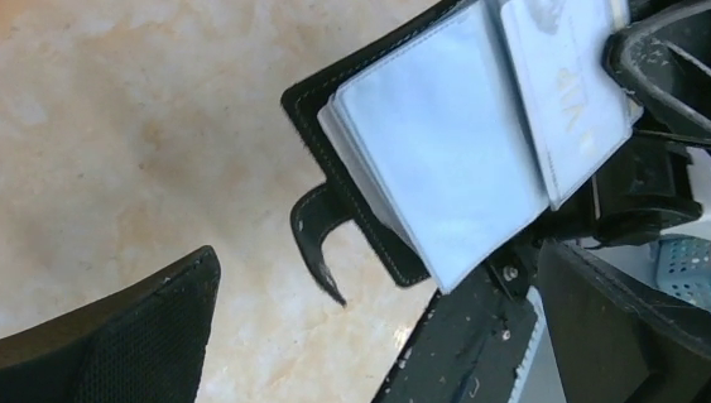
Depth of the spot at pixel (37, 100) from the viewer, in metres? 0.245 m.
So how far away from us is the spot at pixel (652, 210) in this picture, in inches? 16.1 in.
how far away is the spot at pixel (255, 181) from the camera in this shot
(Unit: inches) 12.6 in.
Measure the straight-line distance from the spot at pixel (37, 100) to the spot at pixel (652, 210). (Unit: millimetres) 406 mm.
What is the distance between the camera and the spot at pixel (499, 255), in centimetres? 46.6 cm.
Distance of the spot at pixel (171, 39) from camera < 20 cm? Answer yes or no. No.
